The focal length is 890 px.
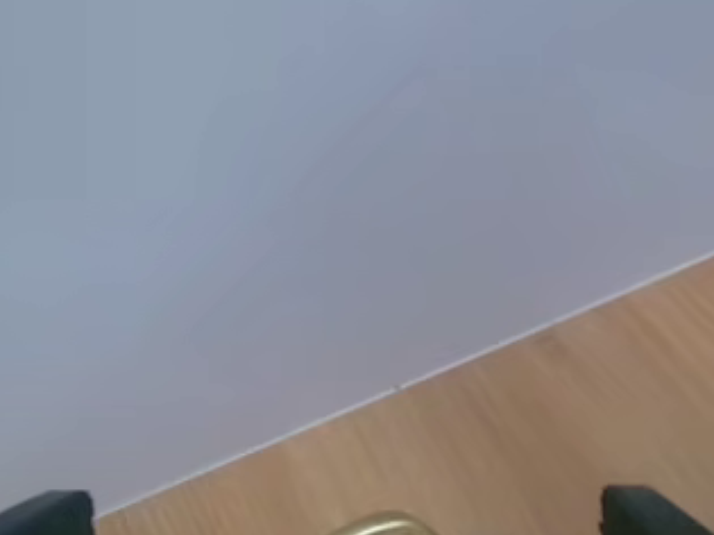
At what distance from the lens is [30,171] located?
0.249 m

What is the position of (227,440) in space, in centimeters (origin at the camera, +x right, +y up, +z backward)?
(-5.6, -7.6, -38.8)

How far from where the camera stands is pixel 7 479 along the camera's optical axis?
0.346 meters

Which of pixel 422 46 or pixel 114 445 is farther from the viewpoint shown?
pixel 114 445

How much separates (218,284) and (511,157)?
0.377ft

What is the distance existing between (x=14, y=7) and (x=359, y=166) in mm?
117

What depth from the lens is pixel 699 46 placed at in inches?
12.58

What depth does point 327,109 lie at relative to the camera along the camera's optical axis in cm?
27.2

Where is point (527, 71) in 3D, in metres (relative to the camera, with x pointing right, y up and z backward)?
(0.057, 0.065, -0.294)

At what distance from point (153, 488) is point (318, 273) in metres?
0.137

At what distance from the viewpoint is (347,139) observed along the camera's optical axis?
0.284m

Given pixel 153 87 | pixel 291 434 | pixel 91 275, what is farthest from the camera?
pixel 291 434

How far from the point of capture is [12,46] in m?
0.220

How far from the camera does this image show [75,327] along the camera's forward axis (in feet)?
0.987

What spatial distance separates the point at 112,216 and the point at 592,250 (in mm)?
217

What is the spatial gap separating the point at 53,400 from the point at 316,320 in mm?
99

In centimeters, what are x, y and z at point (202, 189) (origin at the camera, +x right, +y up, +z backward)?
(-4.6, 2.4, -27.7)

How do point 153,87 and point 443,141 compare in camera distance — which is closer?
point 153,87

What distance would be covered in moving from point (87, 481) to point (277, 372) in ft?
0.294

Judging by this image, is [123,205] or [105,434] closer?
[123,205]

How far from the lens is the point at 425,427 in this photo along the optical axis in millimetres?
400

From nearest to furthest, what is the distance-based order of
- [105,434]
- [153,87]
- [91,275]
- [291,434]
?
[153,87] < [91,275] < [105,434] < [291,434]

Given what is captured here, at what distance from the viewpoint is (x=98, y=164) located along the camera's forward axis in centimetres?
25.5
